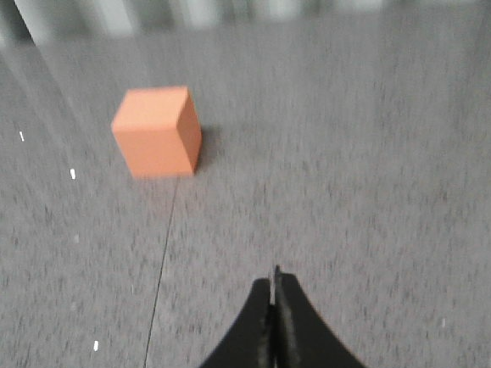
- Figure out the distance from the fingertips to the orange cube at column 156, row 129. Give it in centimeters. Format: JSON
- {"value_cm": 28.3}
